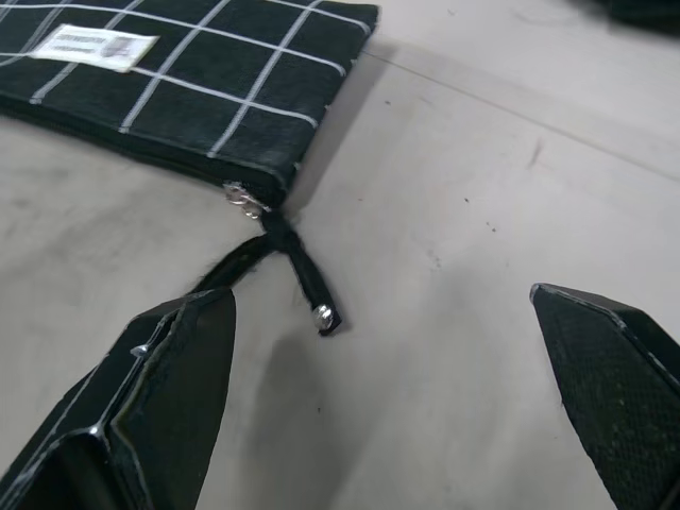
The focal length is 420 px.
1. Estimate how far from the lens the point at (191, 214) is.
Approx. 0.142 meters
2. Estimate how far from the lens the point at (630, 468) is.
Approx. 0.067 meters
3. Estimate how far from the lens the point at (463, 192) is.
Approx. 0.156 meters
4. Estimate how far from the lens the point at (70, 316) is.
Approx. 0.120 meters
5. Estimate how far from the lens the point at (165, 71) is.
Approx. 0.157 meters
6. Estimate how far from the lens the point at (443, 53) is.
Approx. 0.212 meters
